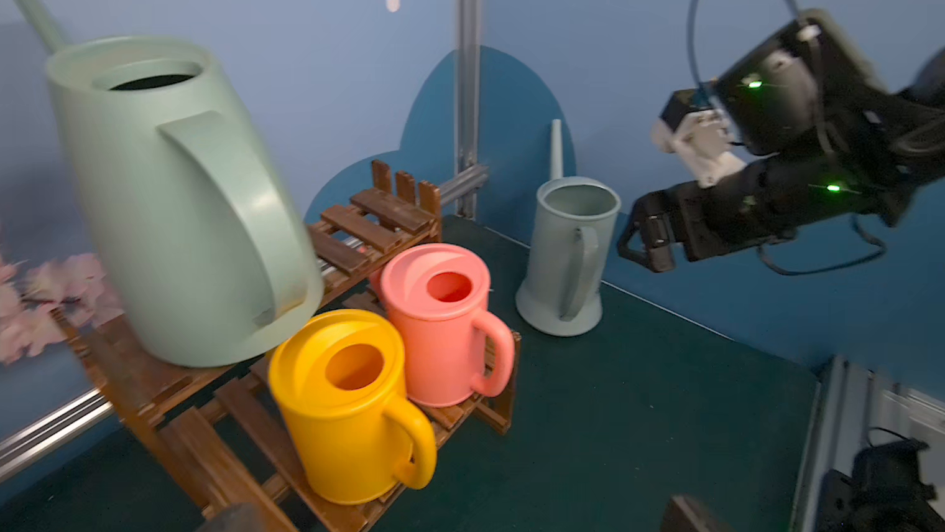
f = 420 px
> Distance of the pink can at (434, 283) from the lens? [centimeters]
35.6
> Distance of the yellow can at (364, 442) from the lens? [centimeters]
28.6
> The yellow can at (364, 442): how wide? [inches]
3.1
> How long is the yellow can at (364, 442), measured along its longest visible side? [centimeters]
14.0
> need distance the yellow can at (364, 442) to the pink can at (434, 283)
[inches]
5.0
